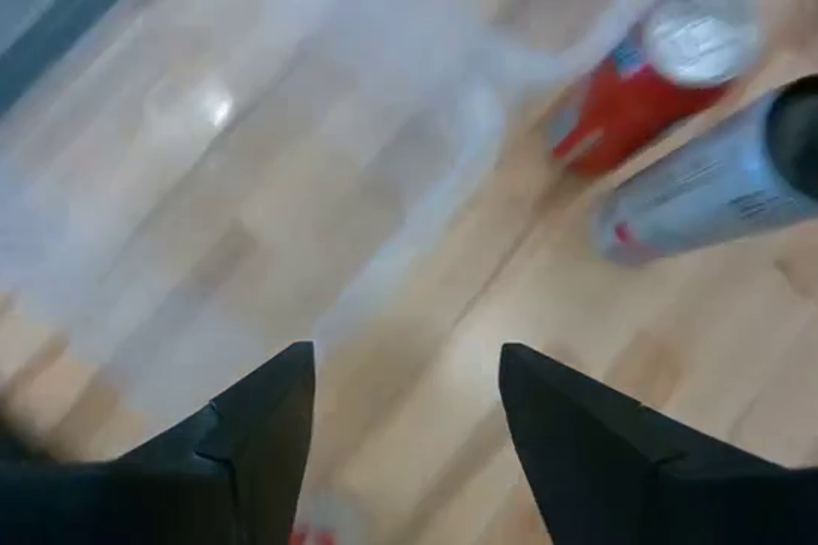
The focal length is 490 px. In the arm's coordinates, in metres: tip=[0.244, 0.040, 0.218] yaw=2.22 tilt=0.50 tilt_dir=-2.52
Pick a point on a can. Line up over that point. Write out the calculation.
Can: at (688, 47)
Where the gripper would land: (375, 355)
Gap right in the image ≈ 0.145 m
Gap up in the image ≈ 0.146 m
Image right, in the arm's axes = (cos(yaw), sin(yaw)) = (cos(2.22), sin(2.22)) = (-0.605, 0.797)
Image up, in the arm's axes = (-sin(yaw), cos(yaw)) = (-0.797, -0.605)
Move = gap right × image right + gap up × image up = 0.145 × (-0.605, 0.797) + 0.146 × (-0.797, -0.605) = (-0.204, 0.027) m
New position = tip + move = (0.244, 0.040) + (-0.204, 0.027) = (0.040, 0.067) m
Length of the move = √((-0.204)² + 0.027²) = 0.206 m
Lined up to begin with (within 0.02 m)? 0.206 ≥ 0.02, so no
